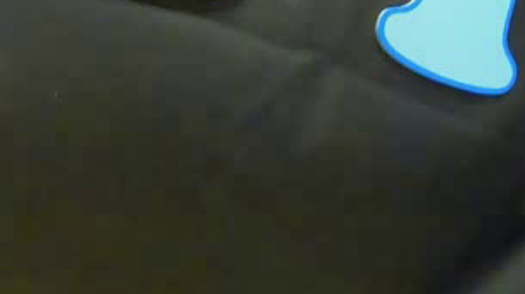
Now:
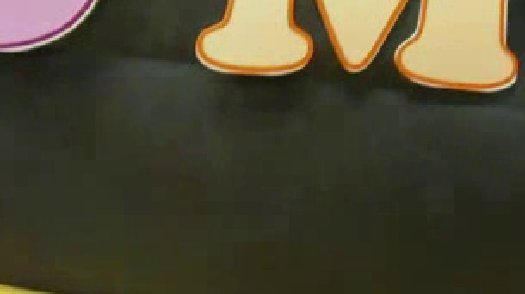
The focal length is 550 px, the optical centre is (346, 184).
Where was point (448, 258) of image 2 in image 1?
[97, 236]
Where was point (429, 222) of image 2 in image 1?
[72, 176]
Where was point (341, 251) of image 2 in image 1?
out of view
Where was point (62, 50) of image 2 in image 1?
out of view
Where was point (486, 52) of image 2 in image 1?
out of view
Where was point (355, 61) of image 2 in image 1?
out of view
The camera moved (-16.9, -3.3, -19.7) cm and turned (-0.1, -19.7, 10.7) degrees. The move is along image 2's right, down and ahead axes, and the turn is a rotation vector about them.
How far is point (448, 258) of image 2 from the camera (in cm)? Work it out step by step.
Match in image 1: (97, 236)
Lens distortion: too large to triangulate
Estimated depth ≈ 67.5 cm
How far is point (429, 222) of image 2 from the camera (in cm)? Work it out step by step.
Match in image 1: (72, 176)
Lens distortion: too large to triangulate
Estimated depth ≈ 65.3 cm
